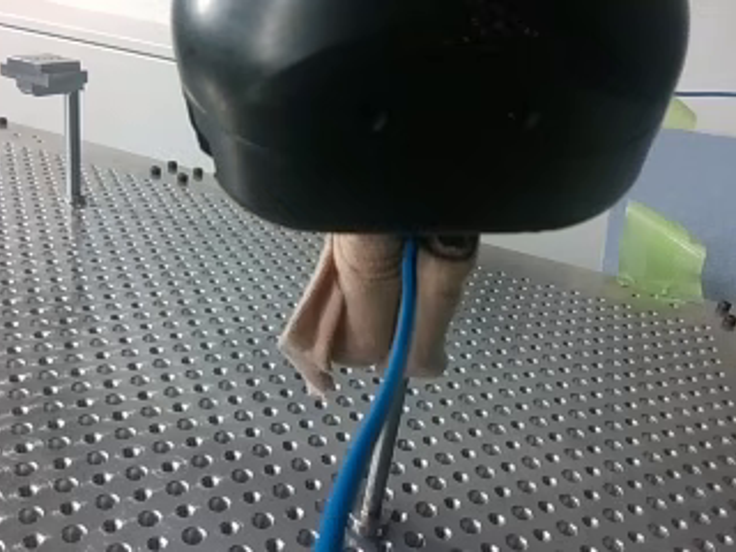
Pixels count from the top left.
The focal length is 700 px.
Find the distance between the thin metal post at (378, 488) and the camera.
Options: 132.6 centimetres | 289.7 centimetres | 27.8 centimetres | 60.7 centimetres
27.8 centimetres
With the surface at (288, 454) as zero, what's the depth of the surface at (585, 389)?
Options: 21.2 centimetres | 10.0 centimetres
10.0 centimetres
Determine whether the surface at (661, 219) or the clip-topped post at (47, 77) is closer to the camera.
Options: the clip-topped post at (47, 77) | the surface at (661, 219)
the clip-topped post at (47, 77)
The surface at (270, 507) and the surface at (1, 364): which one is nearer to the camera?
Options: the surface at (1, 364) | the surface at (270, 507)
the surface at (270, 507)
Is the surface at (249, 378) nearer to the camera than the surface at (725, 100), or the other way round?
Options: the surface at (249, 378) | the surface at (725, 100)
the surface at (249, 378)
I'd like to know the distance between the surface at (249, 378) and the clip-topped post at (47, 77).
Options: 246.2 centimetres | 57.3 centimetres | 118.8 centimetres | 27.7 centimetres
27.7 centimetres
